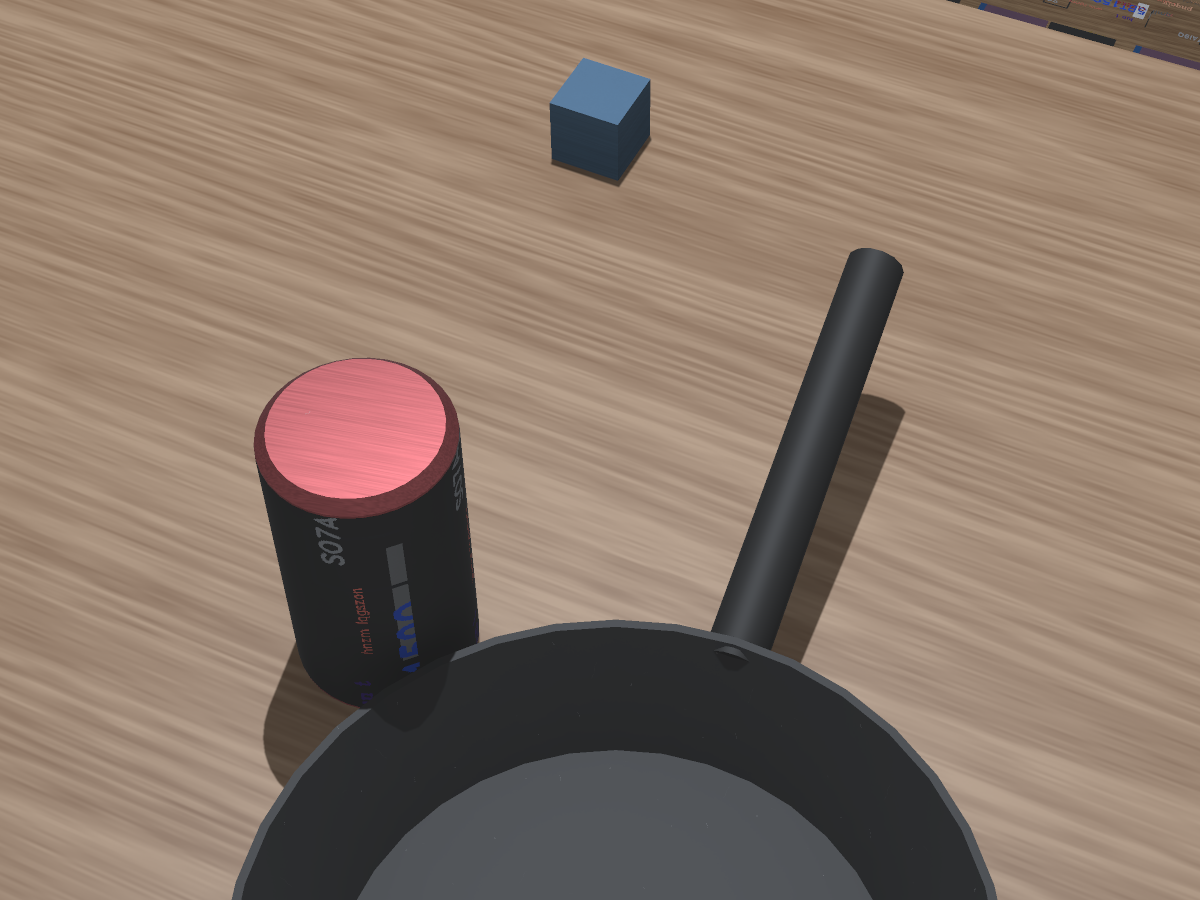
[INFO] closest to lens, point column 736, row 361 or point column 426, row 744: Point column 426, row 744
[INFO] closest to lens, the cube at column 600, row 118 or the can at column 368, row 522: The can
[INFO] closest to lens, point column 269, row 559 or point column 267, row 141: Point column 269, row 559
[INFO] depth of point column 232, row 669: 75.3 cm
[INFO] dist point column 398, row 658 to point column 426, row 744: 3.1 cm
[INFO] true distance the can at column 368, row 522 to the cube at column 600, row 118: 29.6 cm
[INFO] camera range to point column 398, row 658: 71.2 cm
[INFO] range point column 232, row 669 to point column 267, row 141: 27.9 cm
